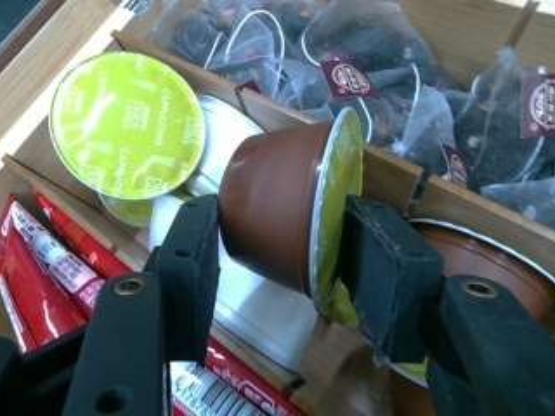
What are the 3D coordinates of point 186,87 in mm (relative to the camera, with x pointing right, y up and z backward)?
(-34, 45, -139)

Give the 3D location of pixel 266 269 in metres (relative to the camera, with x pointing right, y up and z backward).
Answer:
(-0.003, -0.015, -0.093)

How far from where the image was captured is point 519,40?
0.443 feet

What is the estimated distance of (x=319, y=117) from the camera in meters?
0.134

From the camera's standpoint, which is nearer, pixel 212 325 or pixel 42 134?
pixel 212 325

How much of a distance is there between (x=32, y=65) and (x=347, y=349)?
7.02 inches

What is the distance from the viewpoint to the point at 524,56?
0.139 metres

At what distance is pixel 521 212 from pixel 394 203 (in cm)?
4.1

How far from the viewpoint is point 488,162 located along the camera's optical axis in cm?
14.0

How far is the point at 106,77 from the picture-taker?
0.414ft

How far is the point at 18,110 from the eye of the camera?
15.1 centimetres

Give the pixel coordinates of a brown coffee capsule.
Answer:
[278, 210]

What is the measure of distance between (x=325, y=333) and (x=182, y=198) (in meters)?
0.083

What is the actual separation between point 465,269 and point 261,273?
0.211 ft

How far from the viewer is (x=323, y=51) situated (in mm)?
154

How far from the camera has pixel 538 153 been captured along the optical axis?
0.136 metres

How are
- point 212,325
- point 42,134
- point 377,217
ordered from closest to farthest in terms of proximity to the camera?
point 377,217
point 212,325
point 42,134

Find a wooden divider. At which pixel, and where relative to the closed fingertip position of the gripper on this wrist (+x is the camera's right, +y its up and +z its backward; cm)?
(394,174), offset (3.5, 1.8, -0.6)
